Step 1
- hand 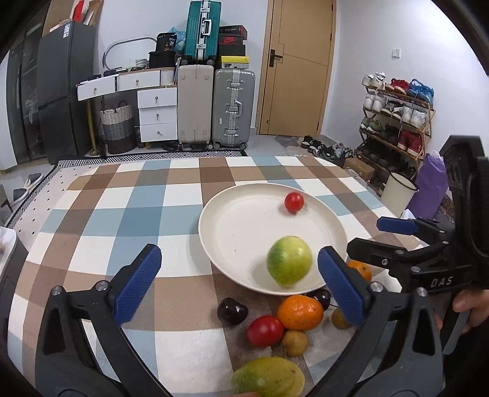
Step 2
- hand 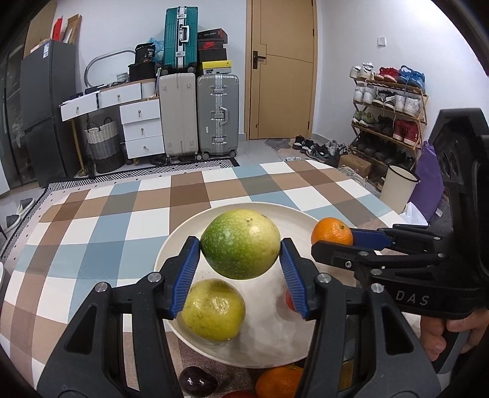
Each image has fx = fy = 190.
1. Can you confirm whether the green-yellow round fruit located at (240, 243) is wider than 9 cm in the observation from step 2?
No.
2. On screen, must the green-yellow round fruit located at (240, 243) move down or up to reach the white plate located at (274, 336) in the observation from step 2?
Down.
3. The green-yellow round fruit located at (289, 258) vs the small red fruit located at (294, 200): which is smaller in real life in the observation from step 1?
The small red fruit.
